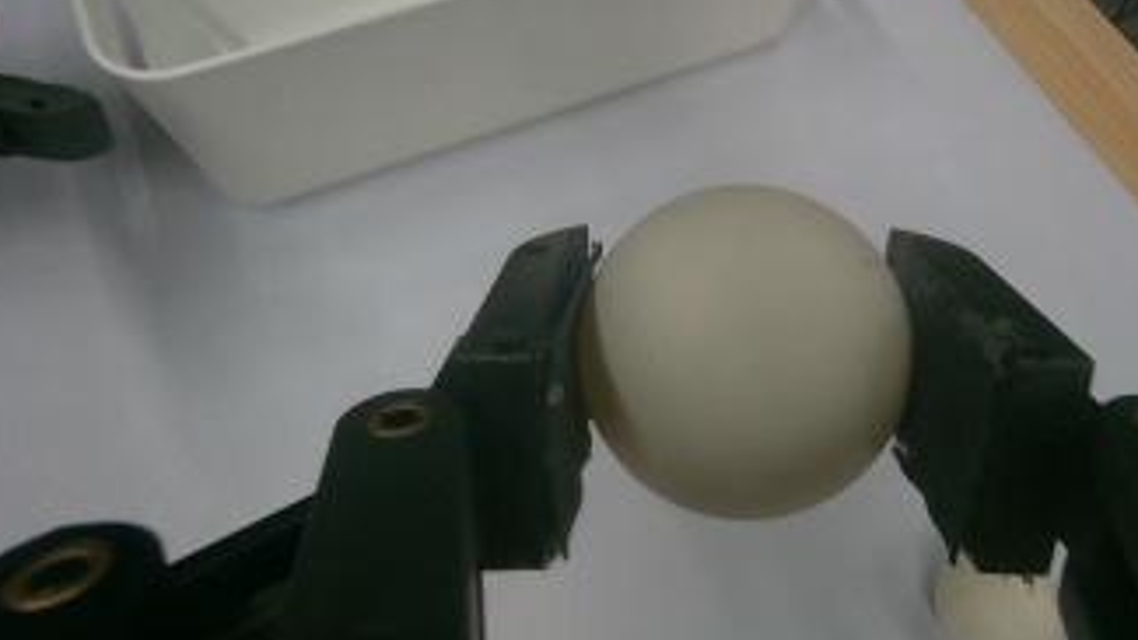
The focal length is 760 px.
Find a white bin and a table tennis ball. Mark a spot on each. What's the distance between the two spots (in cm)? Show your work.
White bin: at (407, 33), depth ≈ 25.2 cm
Table tennis ball: at (747, 316), depth ≈ 8.3 cm
Gap across the image ≈ 12.3 cm
Depth gap = 25.2 - 8.3 = 16.9 cm
Total distance = √(gap across the image² + depth gap²) = √(12.3² + 16.9²) = 20.9 cm
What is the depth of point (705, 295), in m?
0.09
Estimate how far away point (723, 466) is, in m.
0.08
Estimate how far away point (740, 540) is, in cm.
27.7
